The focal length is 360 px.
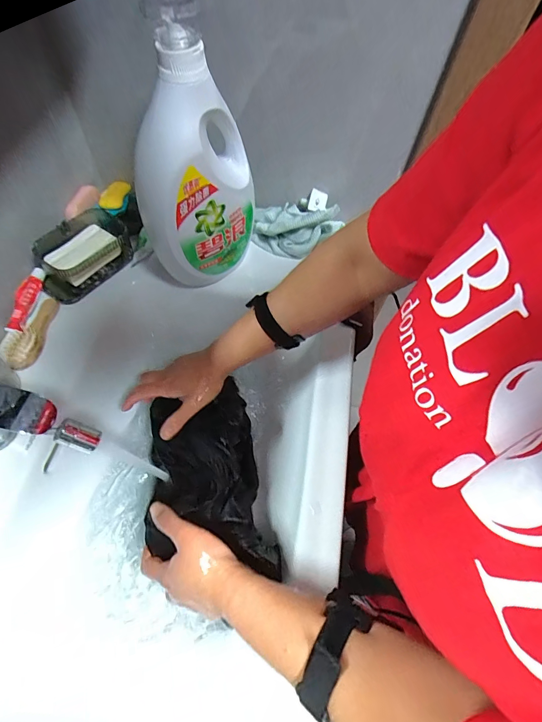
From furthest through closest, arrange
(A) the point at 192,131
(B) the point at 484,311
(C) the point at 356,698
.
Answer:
(A) the point at 192,131
(C) the point at 356,698
(B) the point at 484,311

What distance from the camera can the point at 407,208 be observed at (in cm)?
28.4

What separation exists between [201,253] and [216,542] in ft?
1.268

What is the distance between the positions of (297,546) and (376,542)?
103mm

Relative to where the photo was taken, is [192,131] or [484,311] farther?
[192,131]

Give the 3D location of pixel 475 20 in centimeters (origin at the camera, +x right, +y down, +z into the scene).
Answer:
(23.1, -38.5, 41.0)

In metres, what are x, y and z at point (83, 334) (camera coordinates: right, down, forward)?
(-0.285, -0.041, 0.542)

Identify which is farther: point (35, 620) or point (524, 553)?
point (35, 620)

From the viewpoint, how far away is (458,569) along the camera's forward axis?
17.1 centimetres

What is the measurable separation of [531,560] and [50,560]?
0.542 meters

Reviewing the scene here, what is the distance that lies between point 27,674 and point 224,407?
38.1 cm

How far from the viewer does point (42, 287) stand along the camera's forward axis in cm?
56.1

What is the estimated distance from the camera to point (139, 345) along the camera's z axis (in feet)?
1.961

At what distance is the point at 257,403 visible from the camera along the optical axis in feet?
1.972

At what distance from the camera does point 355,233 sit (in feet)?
1.173

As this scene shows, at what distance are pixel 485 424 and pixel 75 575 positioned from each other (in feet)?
1.735

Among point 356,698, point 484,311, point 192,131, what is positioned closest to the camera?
point 484,311

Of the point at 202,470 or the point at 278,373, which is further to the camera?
the point at 278,373

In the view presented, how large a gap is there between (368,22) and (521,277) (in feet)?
1.511

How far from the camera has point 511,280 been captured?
0.188 m

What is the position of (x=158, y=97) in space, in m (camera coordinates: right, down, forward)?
(-0.119, -0.279, 0.379)

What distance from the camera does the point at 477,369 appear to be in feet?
0.642

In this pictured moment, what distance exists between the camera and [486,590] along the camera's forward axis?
0.520 feet
